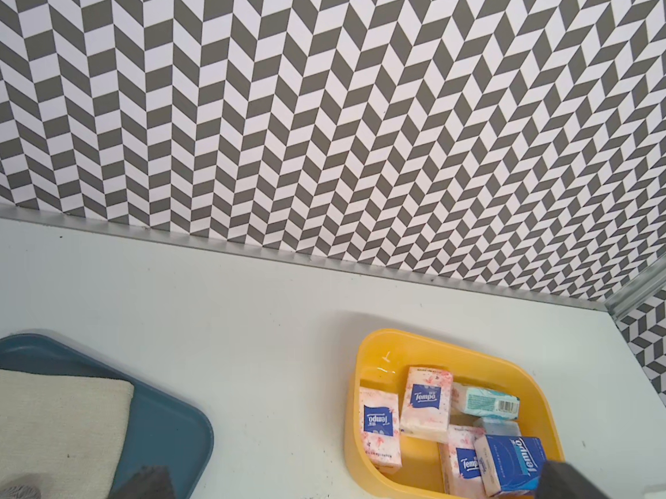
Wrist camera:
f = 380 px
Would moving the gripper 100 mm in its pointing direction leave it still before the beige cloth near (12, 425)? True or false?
True.
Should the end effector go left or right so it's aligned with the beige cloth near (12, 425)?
Left.
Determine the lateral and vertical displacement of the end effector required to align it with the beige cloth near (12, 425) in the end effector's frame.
Left 269 mm and down 187 mm.
